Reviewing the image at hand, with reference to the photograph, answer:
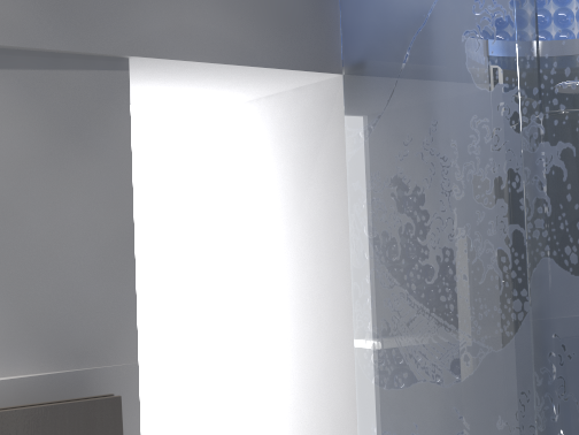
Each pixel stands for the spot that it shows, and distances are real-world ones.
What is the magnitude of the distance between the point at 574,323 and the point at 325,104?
1639 millimetres

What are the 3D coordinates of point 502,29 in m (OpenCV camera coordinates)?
(0.72, -0.64, 3.42)

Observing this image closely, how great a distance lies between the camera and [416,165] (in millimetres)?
3820

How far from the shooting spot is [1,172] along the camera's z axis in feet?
11.4

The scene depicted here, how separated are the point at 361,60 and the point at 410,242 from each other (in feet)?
2.58

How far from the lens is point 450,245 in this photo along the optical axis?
144 inches

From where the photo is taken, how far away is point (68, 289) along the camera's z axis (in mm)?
3567

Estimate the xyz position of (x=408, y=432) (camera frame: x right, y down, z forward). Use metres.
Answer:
(0.46, 0.82, 3.89)

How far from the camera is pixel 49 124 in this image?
11.7 feet

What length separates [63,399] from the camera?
3390 millimetres

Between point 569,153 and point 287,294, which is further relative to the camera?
point 287,294

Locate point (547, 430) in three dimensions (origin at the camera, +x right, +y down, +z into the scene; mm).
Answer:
(830, 686, 3255)

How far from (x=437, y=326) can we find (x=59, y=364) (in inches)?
53.1

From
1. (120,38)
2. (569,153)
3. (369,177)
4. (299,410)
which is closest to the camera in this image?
(569,153)

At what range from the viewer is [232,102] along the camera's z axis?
4953mm

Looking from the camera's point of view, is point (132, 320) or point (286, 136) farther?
point (286, 136)

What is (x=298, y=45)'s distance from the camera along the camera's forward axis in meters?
4.12

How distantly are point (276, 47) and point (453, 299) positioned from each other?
1232 millimetres

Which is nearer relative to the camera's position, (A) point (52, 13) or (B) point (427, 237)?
(A) point (52, 13)

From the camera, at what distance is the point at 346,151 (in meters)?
4.20

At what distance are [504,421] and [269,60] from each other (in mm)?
1654

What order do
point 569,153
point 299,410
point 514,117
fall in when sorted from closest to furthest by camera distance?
point 569,153
point 514,117
point 299,410

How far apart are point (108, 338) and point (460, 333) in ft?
4.09
